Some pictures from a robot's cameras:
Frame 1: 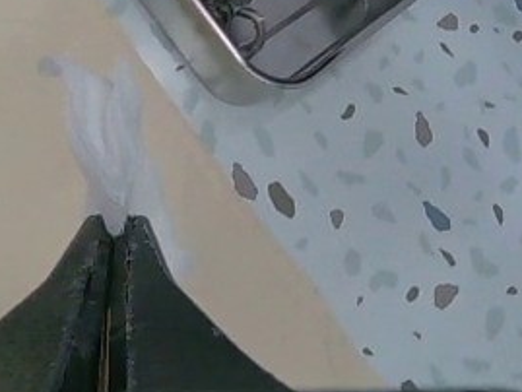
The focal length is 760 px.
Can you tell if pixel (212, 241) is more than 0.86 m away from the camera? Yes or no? No.
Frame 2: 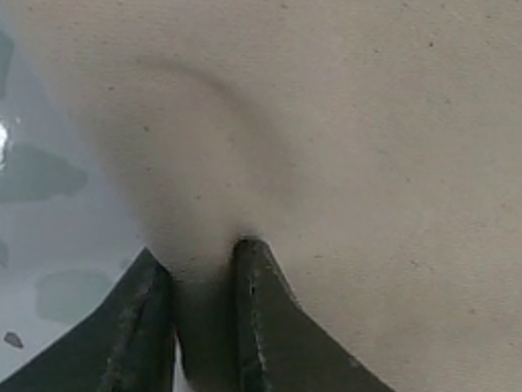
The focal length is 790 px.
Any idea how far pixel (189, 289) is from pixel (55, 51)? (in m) 0.051 m.
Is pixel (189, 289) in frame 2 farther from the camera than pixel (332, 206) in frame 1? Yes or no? No.
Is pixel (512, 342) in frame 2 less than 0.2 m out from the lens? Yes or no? Yes.
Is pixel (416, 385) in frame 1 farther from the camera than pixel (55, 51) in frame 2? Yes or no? Yes.
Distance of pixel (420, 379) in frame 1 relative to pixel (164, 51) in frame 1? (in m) 0.213 m.
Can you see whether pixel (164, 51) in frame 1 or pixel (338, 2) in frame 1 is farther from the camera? Pixel (338, 2) in frame 1.
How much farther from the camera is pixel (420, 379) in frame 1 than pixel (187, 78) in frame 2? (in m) 0.268 m.
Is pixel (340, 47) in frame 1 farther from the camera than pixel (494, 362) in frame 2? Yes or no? Yes.
